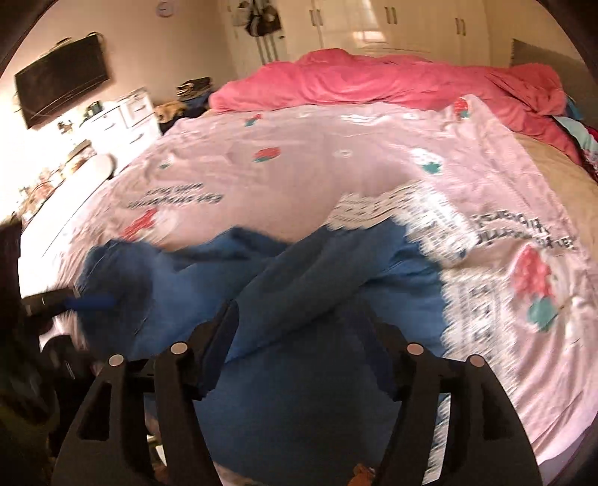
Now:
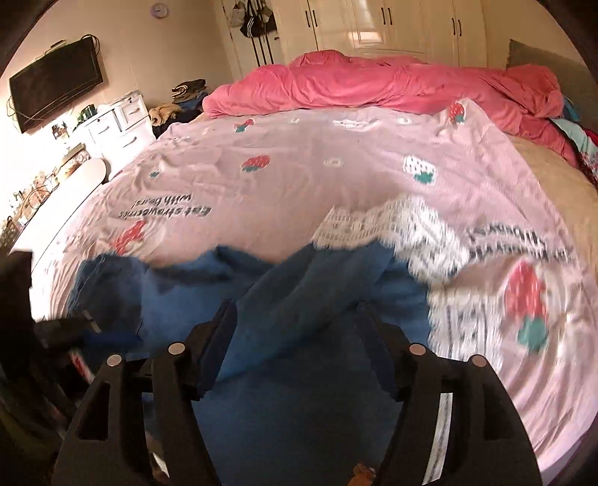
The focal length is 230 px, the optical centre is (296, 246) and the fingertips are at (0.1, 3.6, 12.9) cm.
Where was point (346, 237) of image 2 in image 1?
[359, 218]
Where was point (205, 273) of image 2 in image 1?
[221, 254]
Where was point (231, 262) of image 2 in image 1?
[247, 243]
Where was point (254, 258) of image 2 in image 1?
[269, 239]
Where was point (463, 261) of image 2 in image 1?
[472, 244]
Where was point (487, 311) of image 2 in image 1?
[497, 290]
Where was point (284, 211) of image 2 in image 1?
[297, 197]
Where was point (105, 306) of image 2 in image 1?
[116, 289]
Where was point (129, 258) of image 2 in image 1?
[140, 244]
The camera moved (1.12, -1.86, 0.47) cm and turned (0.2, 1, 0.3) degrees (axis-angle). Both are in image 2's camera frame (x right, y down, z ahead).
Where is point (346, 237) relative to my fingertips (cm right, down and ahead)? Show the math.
In image 1: (359, 218)
Lens distortion: too large to triangulate
Estimated depth ≈ 25.3 cm
Right of the camera = (x - centre x) · depth / focal length = (346 - 296) · 25.3 / 230 = 5.5 cm
Down from the camera = (y - centre y) · depth / focal length = (237 - 246) · 25.3 / 230 = -1.0 cm
Offset = (right, down, depth) - fingertips = (5.5, -1.0, 25.3) - (0.1, 3.6, 12.9) = (5.4, -4.6, 12.4) cm
Would the fingertips close on that exact spot? no
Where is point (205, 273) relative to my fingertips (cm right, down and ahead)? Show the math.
In image 1: (221, 254)
Lens distortion: too large to triangulate
Estimated depth ≈ 22.1 cm
Right of the camera ≈ -9.3 cm
Down from the camera ≈ 2.8 cm
Offset = (right, down, depth) - fingertips = (-9.3, 2.8, 22.1) - (0.1, 3.6, 12.9) = (-9.4, -0.8, 9.2) cm
Would the fingertips close on that exact spot? no
